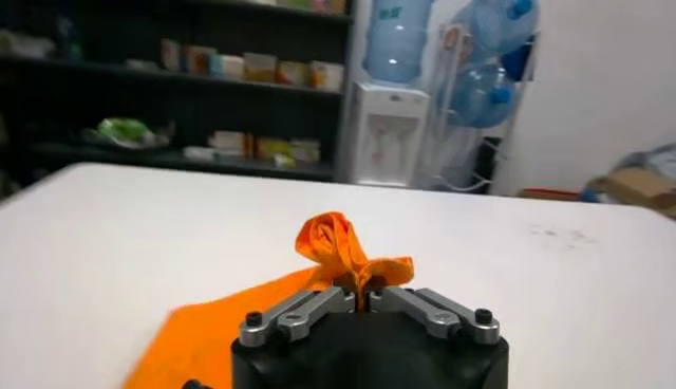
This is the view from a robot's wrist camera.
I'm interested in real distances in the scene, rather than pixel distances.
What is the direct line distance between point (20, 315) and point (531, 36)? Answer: 1.784 m.
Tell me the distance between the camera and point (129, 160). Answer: 1.591 m.
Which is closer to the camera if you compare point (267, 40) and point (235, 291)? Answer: Point (235, 291).
